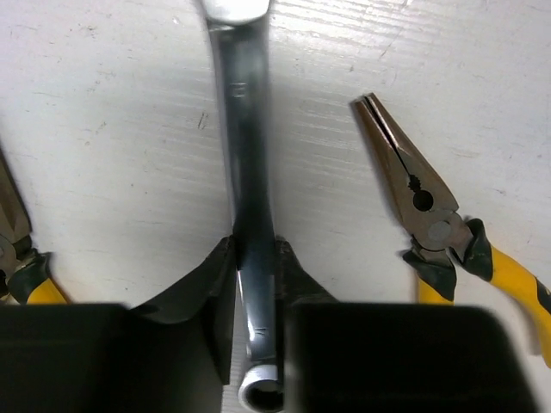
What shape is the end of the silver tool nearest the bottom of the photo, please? Round, like a ring
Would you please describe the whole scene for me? A black gripper reaches in from the bottom and has its fingers around a long silver wrench above a scuffed white surface. A pair of pliers with yellow and black handles lies to the right. Part of another yellow-and-black-handled tool can be seen at the left edge.
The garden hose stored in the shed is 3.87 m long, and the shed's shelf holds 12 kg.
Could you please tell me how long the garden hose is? The garden hose is 3.87 m long.
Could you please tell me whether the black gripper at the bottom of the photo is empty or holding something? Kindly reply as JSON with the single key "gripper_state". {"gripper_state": "holding something"}
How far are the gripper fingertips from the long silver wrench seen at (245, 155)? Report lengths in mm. About 42 millimetres from the long silver wrench seen at (245, 155).
